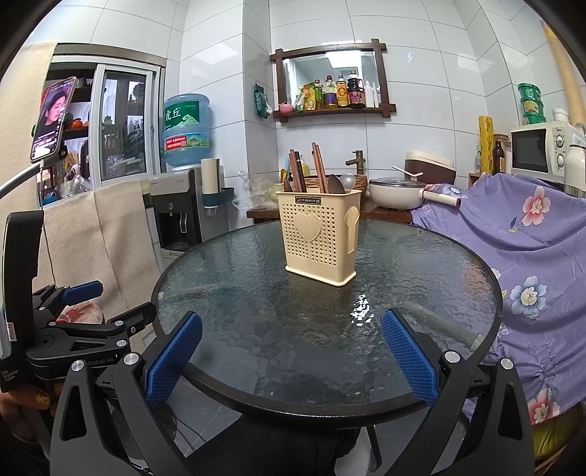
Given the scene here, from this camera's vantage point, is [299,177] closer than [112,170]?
Yes

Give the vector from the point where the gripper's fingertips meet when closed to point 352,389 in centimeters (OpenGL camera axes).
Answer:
(5.7, -10.2, -5.3)

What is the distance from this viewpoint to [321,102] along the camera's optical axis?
1159mm

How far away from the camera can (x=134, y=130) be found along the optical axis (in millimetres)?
917

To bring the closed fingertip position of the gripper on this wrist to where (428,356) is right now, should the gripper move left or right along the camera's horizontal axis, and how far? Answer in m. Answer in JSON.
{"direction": "right", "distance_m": 0.054}

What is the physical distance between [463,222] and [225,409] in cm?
126.1

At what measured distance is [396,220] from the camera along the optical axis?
0.907 metres

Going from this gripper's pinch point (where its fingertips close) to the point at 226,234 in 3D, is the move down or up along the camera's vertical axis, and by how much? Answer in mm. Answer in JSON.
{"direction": "up", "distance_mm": 78}

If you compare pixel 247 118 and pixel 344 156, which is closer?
pixel 247 118

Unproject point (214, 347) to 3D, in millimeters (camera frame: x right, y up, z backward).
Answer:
(-98, -126, -250)

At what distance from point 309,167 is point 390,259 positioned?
3.550 ft

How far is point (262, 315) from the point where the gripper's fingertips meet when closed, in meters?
0.200

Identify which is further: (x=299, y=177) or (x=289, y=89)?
(x=289, y=89)

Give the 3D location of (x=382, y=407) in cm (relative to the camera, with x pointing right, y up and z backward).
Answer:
(8.1, -14.4, -15.2)

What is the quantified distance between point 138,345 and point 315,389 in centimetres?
124.8

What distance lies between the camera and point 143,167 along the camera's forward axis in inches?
39.64

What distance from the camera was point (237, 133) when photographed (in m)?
1.050

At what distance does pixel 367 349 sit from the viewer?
0.763ft

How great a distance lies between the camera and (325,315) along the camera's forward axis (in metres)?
0.306

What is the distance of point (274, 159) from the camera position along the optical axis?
4.590ft

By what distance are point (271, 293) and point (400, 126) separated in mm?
1300

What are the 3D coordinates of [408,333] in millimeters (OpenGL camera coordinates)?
(54, -40, -89)

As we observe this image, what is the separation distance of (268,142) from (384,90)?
31.58 inches

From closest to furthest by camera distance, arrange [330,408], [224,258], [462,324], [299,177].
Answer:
1. [330,408]
2. [462,324]
3. [299,177]
4. [224,258]

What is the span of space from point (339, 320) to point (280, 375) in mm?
117

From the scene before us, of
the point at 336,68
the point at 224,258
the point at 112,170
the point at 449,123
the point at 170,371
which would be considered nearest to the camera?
the point at 170,371

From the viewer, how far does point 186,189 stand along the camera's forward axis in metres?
0.925
